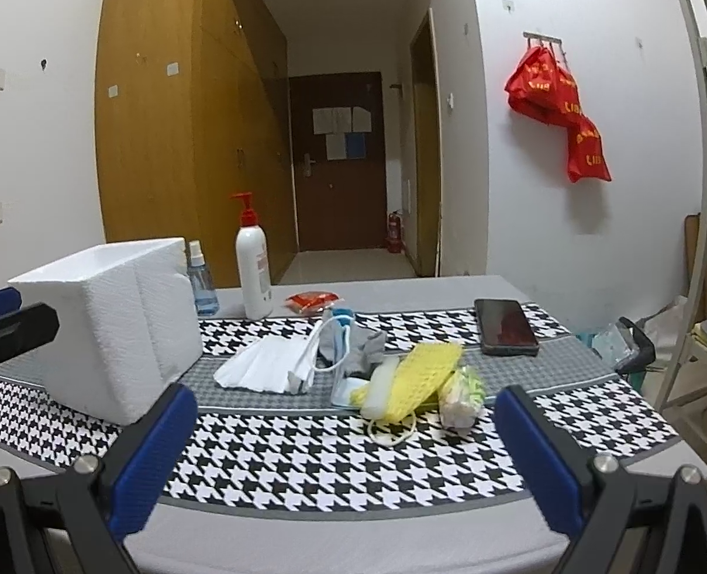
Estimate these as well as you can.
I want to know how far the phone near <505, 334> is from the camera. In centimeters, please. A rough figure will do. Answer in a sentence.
Seen from the camera, the phone near <505, 334> lies at a depth of 45 cm.
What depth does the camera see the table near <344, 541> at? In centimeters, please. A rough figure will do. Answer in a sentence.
The z-distance from the camera to the table near <344, 541> is 20 cm.
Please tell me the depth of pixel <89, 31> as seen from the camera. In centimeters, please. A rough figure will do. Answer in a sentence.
Pixel <89, 31> is at a depth of 109 cm.
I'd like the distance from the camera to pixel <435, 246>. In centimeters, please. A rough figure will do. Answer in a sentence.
Along the camera's viewing axis, pixel <435, 246> is 297 cm out.
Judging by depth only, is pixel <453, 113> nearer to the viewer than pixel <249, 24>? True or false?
True.
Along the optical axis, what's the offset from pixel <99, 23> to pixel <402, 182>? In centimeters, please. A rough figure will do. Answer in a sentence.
From the camera, pixel <402, 182> is more distant than pixel <99, 23> by 267 cm.
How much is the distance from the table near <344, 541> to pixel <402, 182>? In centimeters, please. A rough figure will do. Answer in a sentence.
In the real scene, the table near <344, 541> and pixel <402, 182> are separated by 388 cm, point to point.
